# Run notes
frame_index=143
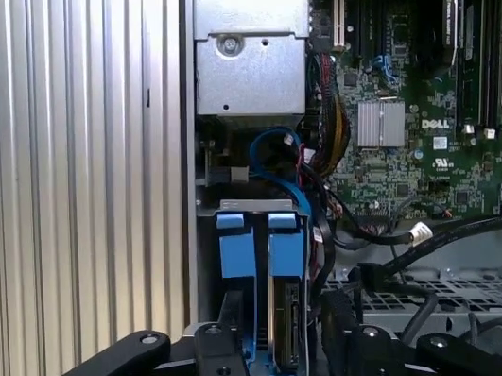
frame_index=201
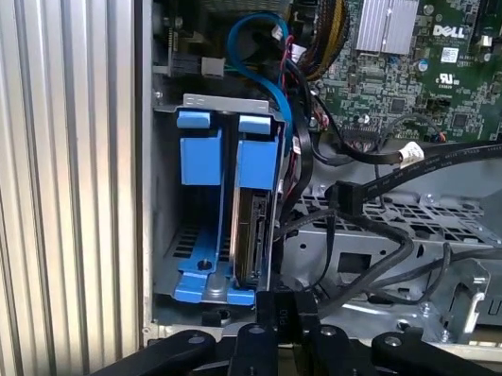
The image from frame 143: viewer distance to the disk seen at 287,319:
23.7 centimetres
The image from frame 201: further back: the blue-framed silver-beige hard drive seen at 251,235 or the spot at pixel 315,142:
The spot at pixel 315,142
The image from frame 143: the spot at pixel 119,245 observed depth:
38.8 centimetres
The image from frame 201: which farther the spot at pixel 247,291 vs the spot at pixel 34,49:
The spot at pixel 34,49
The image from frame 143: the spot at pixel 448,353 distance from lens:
9.9 centimetres
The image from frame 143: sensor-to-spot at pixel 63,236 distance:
38.8 centimetres
